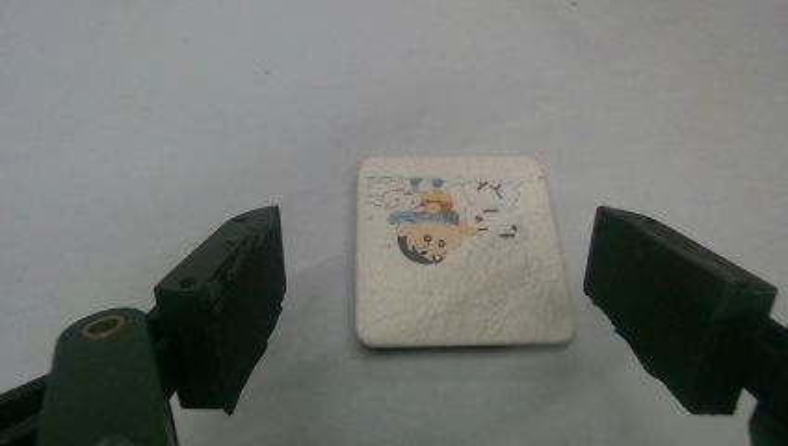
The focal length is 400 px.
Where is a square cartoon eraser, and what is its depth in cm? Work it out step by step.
Pixel: (461, 275)
Opposite edges: (357, 251), (560, 251)
Span in pixels = 560 - 357 = 203 px
Real span: about 5.8 cm
Distance = focal length * real span / span in pixels = 400 * 5.8 / 203 = 11.4 cm
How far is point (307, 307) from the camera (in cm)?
11.3
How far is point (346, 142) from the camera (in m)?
0.14
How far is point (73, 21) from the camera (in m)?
0.16
